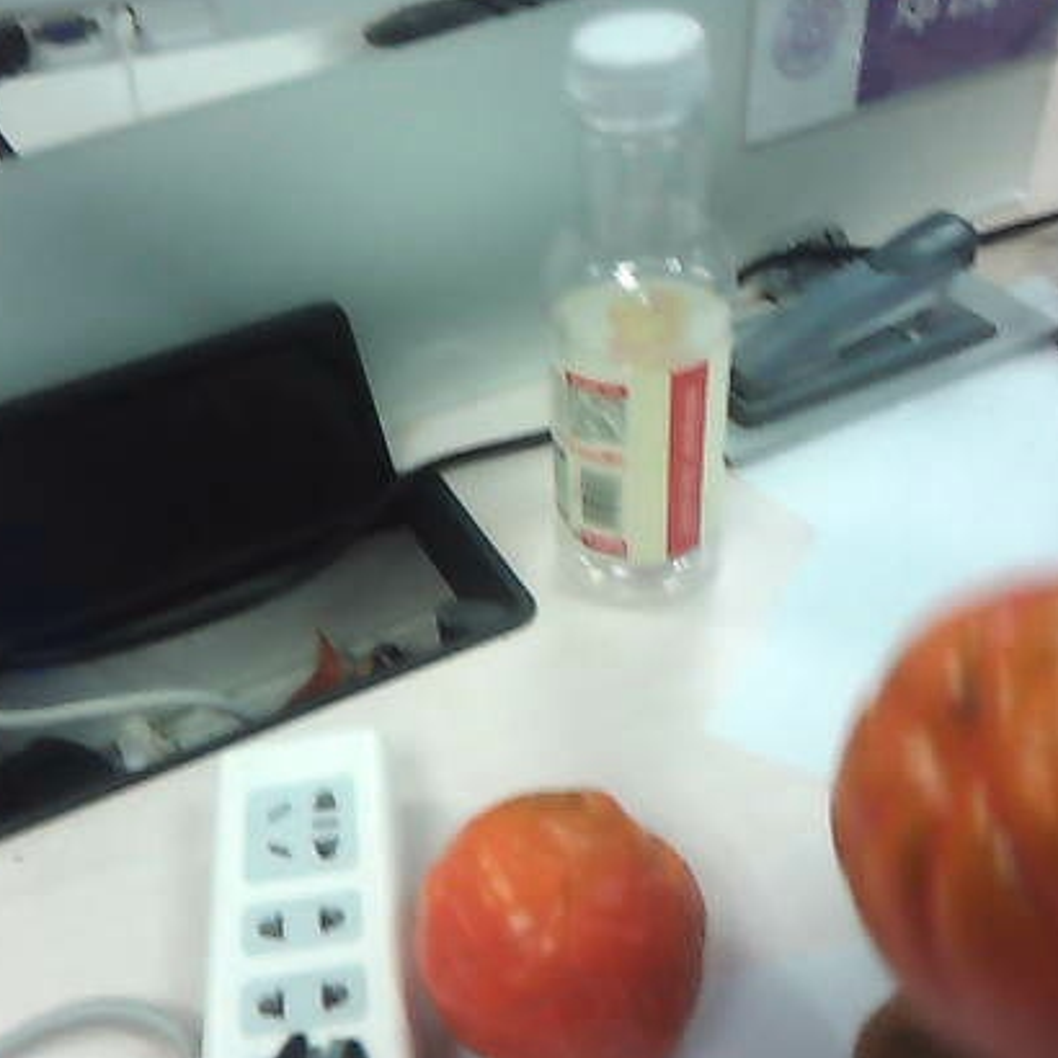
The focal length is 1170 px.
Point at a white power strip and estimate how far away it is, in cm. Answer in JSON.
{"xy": [303, 935], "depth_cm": 32.9}
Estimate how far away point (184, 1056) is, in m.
0.341
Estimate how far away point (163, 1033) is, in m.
0.346
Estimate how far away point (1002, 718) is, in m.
0.168
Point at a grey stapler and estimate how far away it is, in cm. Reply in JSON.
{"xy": [899, 321], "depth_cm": 53.6}
